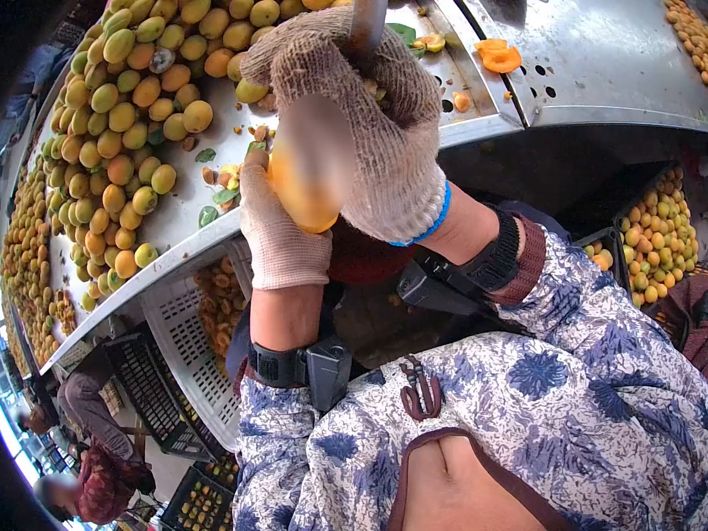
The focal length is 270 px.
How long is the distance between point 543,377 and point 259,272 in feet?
0.753

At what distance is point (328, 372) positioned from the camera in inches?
8.20

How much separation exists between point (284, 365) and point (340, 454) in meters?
0.090

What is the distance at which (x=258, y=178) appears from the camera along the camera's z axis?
0.202 m

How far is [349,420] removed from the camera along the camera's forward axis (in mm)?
208

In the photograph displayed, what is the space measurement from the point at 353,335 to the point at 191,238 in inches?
22.82

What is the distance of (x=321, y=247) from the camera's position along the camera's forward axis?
22.2 centimetres

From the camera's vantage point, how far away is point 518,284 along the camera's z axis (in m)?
0.167

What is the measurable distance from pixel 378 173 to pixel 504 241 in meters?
0.111

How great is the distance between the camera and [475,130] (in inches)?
9.70

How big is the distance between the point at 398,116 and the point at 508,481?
0.210m

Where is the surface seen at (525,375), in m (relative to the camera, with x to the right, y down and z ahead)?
(0.131, 0.086, 0.169)

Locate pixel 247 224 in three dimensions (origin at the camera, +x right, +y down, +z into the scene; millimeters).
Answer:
(-84, -32, 200)

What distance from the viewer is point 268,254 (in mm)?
196

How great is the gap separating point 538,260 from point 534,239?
0.016 m

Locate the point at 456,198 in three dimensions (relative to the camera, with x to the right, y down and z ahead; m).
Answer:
(0.060, -0.040, 0.151)

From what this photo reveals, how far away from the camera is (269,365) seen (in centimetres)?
22.0

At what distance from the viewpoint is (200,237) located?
0.308 metres
